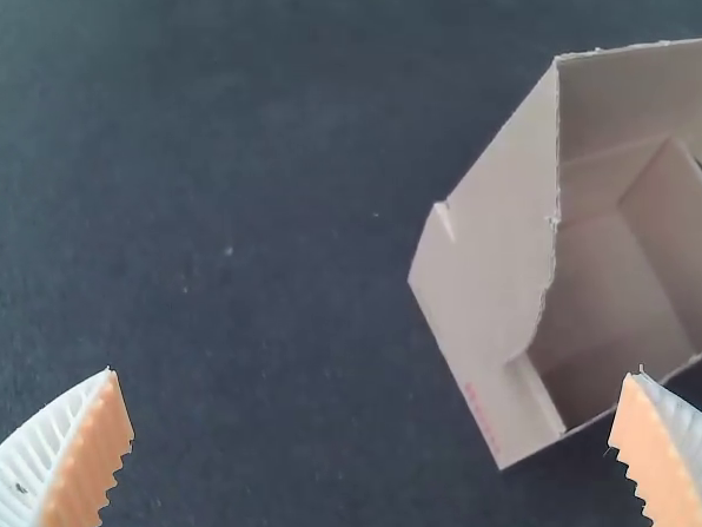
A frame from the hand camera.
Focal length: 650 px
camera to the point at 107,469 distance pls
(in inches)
Approx. 4.3 inches.
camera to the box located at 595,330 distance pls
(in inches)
Approx. 15.4 inches.
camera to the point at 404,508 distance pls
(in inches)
Approx. 13.1 inches.
